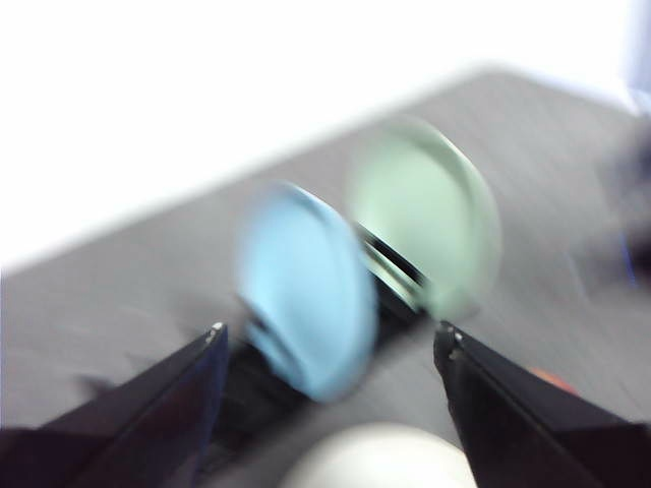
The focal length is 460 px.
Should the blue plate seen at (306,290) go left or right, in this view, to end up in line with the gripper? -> Right.
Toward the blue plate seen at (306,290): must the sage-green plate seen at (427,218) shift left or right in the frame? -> Left.
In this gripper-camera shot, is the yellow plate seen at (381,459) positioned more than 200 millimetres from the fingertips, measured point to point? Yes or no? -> Yes.
